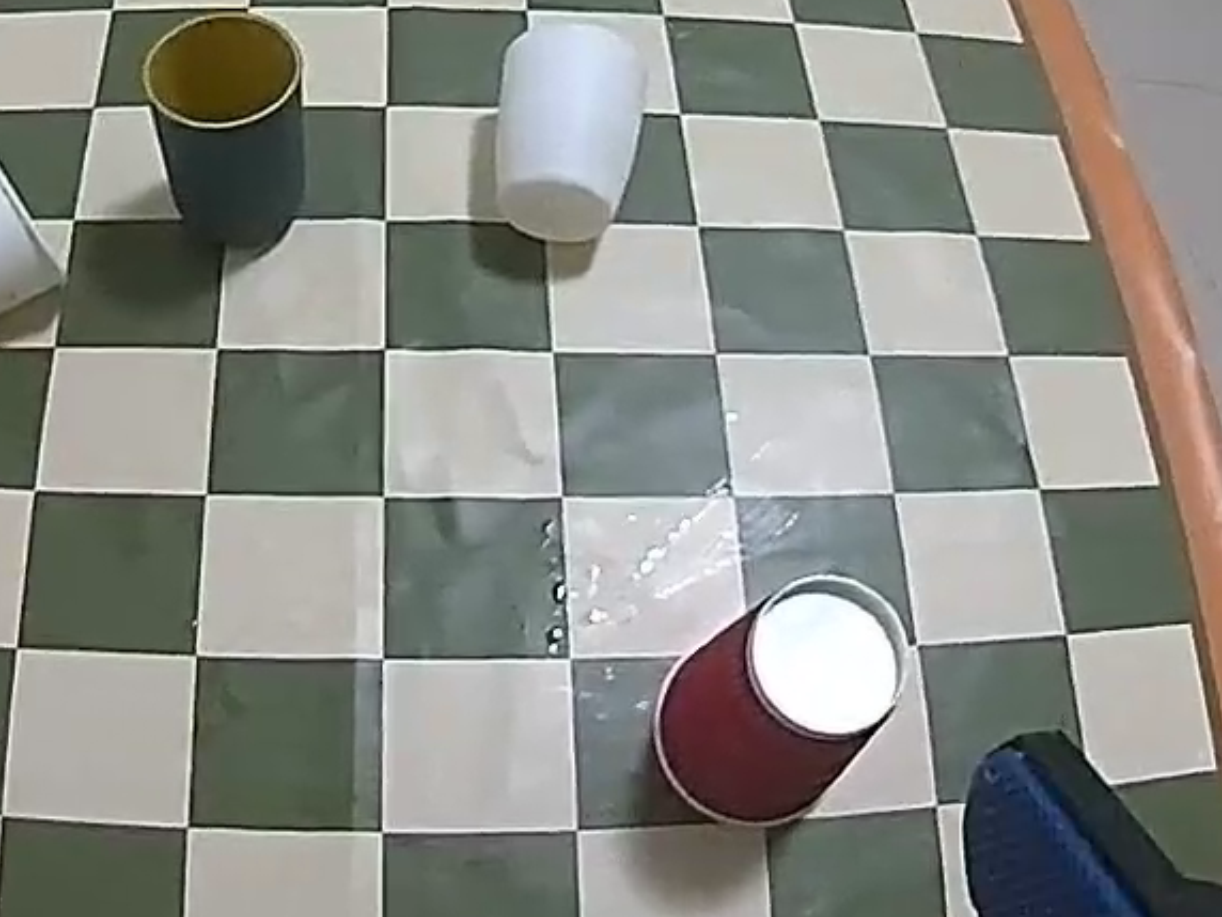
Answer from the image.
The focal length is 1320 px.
Tap the dark green cup seen at column 223, row 125 on its side farthest from the white cup seen at column 562, row 133. Does it scoot right or left as the camera sees it?
A) left
B) right
-> B
To slide the red paper cup seen at column 776, row 697 toward the dark green cup seen at column 223, row 125, which way should I push it, right or left, from the camera's view?
A) left
B) right
-> A
Of the red paper cup seen at column 776, row 697 and the white cup seen at column 562, row 133, how many sit further right in the photo than the white cup seen at column 562, row 133: one or none?
A) one
B) none
-> A
